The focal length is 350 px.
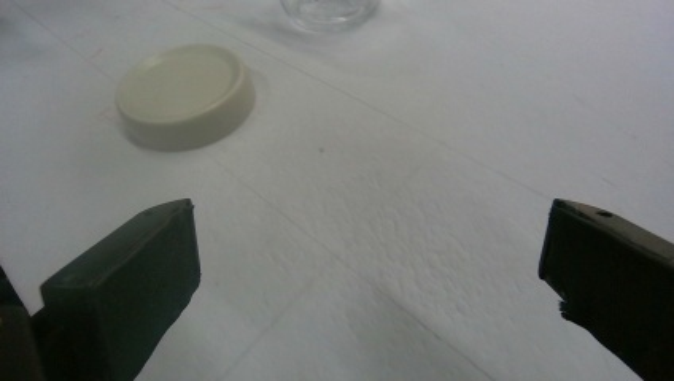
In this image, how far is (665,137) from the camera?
0.198m

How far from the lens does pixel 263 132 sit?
0.702 ft

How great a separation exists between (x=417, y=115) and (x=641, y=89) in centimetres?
14.7

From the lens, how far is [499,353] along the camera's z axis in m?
0.137

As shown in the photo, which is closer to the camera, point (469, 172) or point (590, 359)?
point (590, 359)

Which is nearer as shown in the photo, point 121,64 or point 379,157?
point 379,157

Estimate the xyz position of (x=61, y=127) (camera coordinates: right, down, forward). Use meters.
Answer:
(-0.181, -0.041, 0.225)

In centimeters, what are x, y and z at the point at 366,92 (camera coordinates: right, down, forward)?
(2.0, -6.5, 23.1)

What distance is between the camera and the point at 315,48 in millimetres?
264

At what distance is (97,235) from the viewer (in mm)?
176

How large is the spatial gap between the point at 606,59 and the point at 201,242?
0.953ft

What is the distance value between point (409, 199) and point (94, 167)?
18.4 cm

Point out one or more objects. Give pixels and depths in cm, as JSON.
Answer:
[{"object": "round cream lid", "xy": [186, 96], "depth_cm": 20.9}]

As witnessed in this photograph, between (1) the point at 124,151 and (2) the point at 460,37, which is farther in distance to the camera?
(2) the point at 460,37

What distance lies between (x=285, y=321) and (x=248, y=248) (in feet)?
0.133

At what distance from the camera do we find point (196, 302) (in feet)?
0.506

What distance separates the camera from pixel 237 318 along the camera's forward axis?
0.491 ft

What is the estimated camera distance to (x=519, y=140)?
20.1 cm
